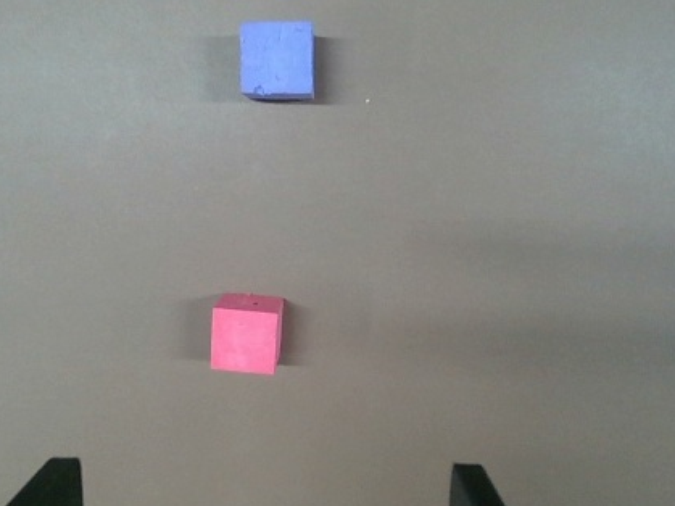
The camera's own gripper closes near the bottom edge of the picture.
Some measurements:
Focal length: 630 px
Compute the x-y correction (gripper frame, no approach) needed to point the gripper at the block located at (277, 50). Left 0.6 inches / up 8.2 inches
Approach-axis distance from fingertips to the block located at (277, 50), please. About 15.1 inches
